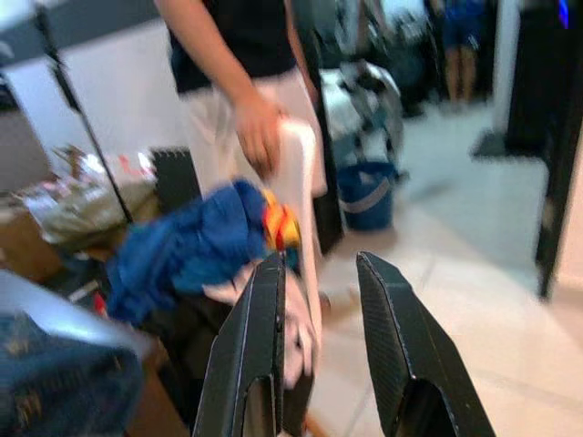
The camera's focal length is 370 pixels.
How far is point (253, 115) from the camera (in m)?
0.621
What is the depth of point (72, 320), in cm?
34.9
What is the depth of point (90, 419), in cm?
23.5
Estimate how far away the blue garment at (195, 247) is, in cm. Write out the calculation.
Actual size ≈ 22.5 cm
Edge pixels: (112, 286), (262, 217)
Size in the image = √((262 − 112)² + (286 − 217)²) = 165 px
Depth = focal length × actual size ÷ size in the image = 370 × 22.5 ÷ 165 = 50.5 cm
